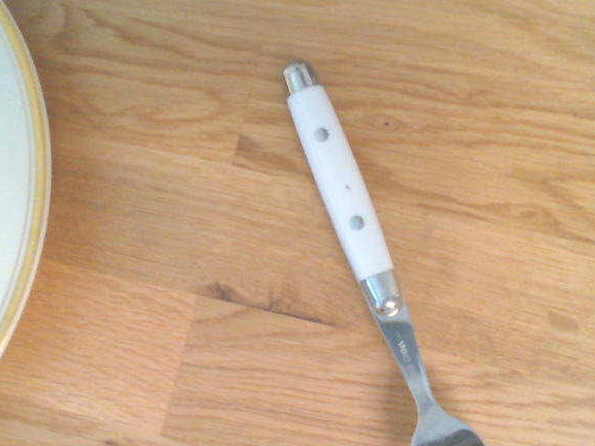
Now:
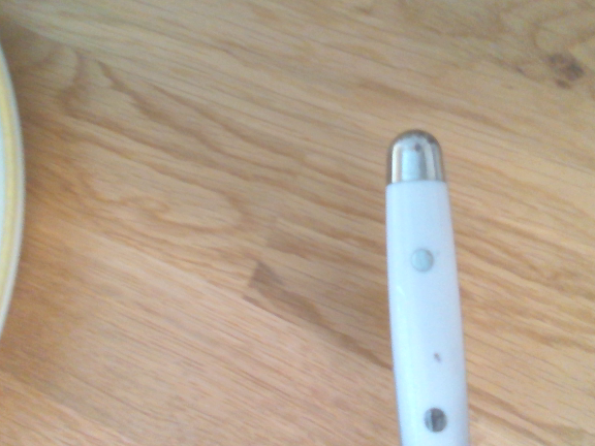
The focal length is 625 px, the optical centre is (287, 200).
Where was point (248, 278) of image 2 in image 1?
[233, 149]
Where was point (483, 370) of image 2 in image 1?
[429, 179]
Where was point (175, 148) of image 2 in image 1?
[155, 62]
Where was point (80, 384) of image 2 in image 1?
[116, 255]
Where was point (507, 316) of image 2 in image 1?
[440, 135]
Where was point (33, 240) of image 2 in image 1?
[57, 154]
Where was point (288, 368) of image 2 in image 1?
[278, 209]
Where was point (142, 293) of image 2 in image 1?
[151, 177]
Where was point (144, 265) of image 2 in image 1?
[149, 156]
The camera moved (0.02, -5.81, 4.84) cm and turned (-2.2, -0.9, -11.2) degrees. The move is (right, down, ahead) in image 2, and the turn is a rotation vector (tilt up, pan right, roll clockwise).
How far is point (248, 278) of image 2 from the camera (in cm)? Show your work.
Match in image 1: (233, 149)
Lens distortion: small
Without the rotation = (233, 149) rotated by (2.2, 0.9, 11.2) degrees = (256, 116)
Disparity in y = 116 − 278 = -162 px
Pixels from centre = 116 − 200 = -84 px
Depth = (focal length × move down − pixels from centre × move ahead) / disparity = (625 × (-5.81) − (-84) × 4.84) / (-162) = (-3631.25 − (-406.56)) / (-162) = -3224.69 / (-162) = 19.9 cm
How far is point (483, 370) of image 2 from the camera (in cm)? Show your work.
Match in image 1: (429, 179)
Lens distortion: small
Without the rotation = (429, 179) rotated by (2.2, 0.9, 11.2) degrees = (443, 184)
Disparity in y = 184 − 370 = -186 px
Pixels from centre = 184 − 200 = -16 px
Depth = (focal length × move down − pixels from centre × move ahead) / disparity = (625 × (-5.81) − (-16) × 4.84) / (-186) = (-3631.25 − (-77.44)) / (-186) = -3553.81 / (-186) = 19.1 cm
